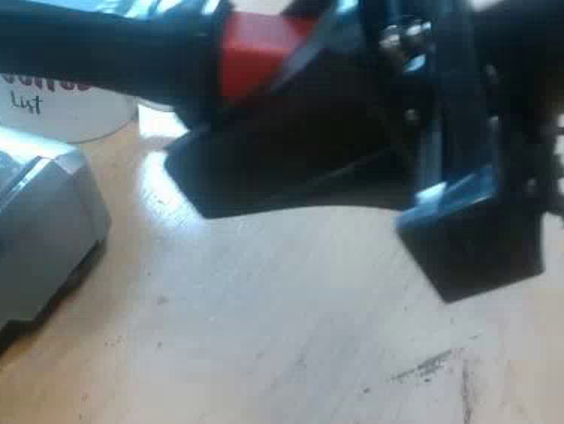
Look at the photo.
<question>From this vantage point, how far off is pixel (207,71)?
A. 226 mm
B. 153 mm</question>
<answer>A.</answer>
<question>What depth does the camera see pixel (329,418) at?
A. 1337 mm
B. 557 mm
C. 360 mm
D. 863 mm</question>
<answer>C.</answer>
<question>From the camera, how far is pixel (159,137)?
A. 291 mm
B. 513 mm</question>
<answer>B.</answer>
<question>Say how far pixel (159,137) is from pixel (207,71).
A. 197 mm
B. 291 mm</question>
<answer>B.</answer>
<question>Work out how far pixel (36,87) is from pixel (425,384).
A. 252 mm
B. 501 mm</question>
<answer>A.</answer>
